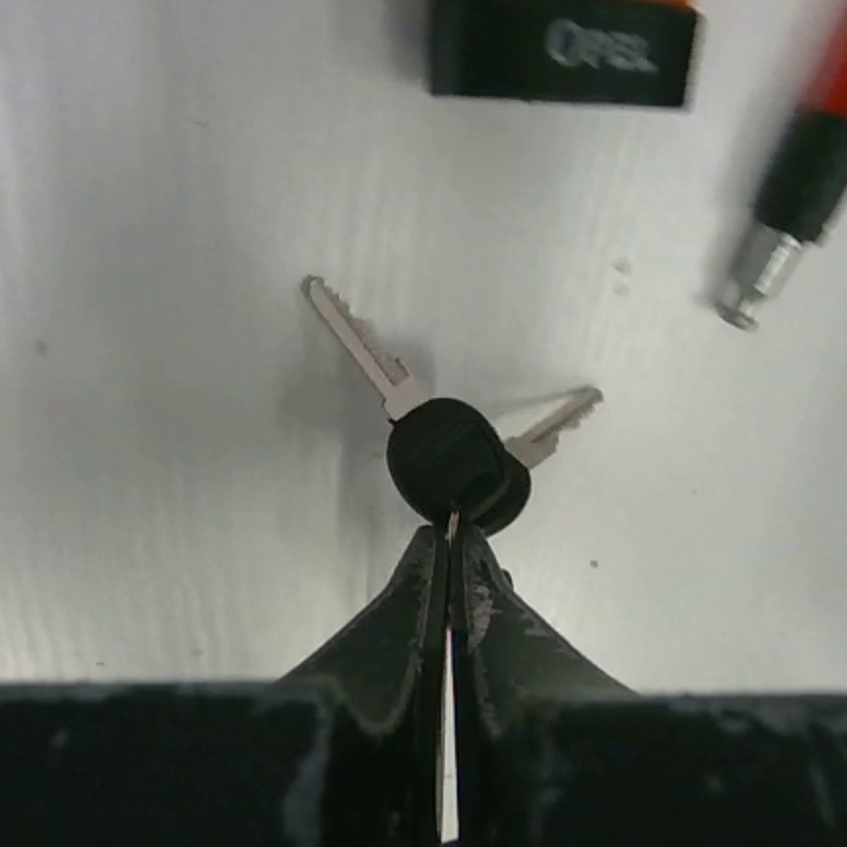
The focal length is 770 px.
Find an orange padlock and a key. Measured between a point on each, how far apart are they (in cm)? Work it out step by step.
Orange padlock: pixel (520, 36), depth ≈ 11.5 cm
Key: pixel (402, 393), depth ≈ 16.0 cm
Gap in the image plane ≈ 5.6 cm
Depth gap = 16.0 − 11.5 = 4.5 cm
Distance = √(gap in the image plane² + depth gap²) = √(5.6² + 4.5²) = 7.2 cm
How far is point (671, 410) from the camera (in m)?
0.195
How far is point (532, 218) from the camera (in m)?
0.155
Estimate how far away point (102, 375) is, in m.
0.138
